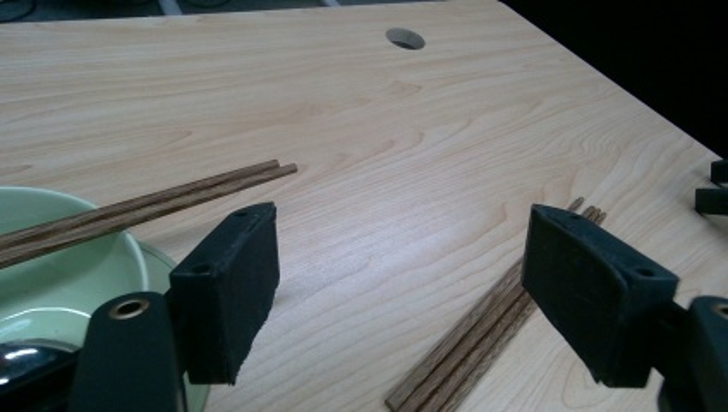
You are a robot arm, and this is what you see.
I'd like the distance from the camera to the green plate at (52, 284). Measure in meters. Somewhere near 0.176 meters.
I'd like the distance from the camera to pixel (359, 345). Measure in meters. Somewhere near 0.211 meters.
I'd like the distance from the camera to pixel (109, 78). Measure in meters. Somewhere near 0.301 meters.
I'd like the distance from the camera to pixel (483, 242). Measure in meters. Somewhere near 0.277 meters.
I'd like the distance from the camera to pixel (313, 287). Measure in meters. Somewhere near 0.227 meters.
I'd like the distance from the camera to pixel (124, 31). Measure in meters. Somewhere near 0.343 meters.
